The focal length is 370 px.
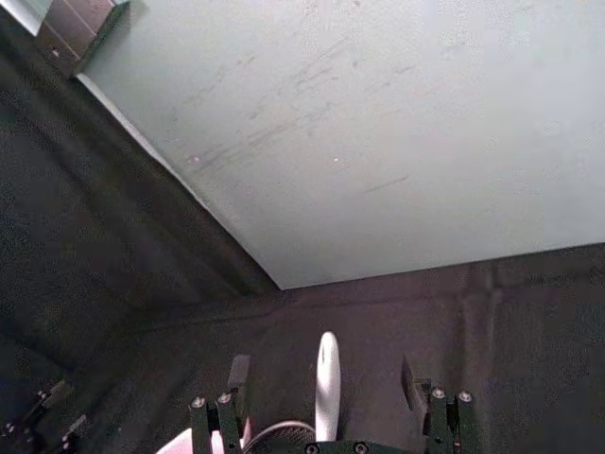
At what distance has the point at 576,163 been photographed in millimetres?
581

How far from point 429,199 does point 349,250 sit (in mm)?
257

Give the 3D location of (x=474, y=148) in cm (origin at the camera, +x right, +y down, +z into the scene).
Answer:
(29.0, -13.4, 62.4)

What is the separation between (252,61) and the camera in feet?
2.177

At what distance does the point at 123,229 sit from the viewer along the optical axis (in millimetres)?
916

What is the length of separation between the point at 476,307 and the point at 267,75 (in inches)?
20.92

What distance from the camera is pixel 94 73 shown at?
817 millimetres

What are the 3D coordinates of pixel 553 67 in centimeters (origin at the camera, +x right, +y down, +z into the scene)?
(34.5, -22.0, 50.7)

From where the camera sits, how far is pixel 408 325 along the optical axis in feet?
1.223

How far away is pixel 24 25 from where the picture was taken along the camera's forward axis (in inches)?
29.82

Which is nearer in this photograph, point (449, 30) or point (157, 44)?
point (449, 30)

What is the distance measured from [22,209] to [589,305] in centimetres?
97.3

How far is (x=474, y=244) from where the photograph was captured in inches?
30.15

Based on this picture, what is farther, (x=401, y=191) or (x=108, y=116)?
(x=108, y=116)

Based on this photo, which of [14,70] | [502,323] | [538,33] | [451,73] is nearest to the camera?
[502,323]

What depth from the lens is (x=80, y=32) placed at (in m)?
0.700

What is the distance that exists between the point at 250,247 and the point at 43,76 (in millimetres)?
619
